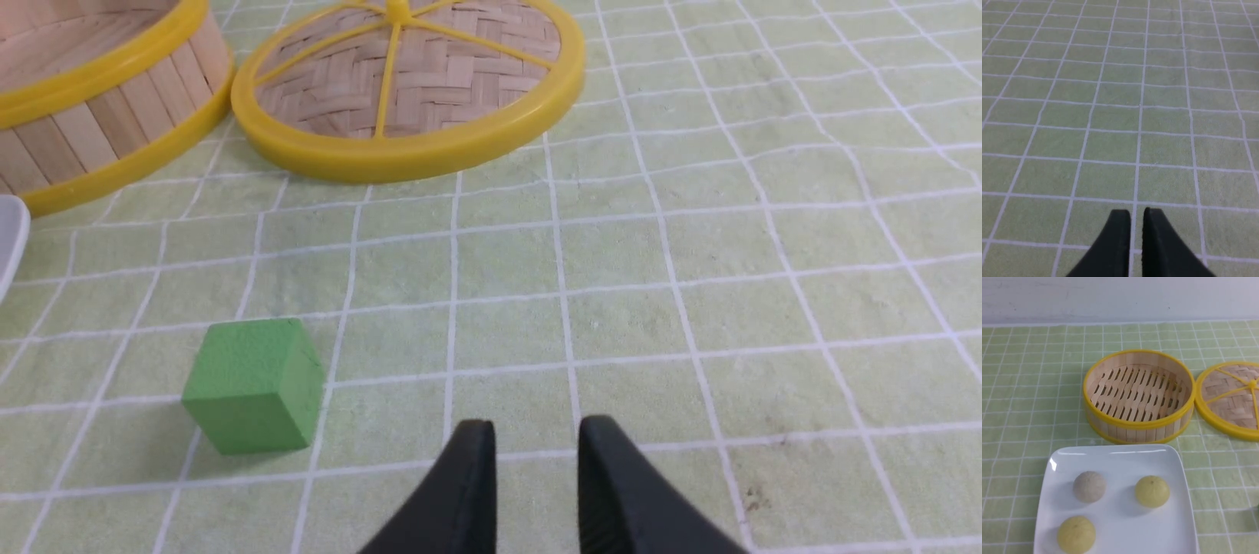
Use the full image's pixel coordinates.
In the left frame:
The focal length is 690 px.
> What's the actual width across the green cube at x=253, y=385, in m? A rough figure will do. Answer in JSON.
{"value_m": 0.05}
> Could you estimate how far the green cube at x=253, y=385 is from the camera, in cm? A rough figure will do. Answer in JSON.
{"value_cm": 24}
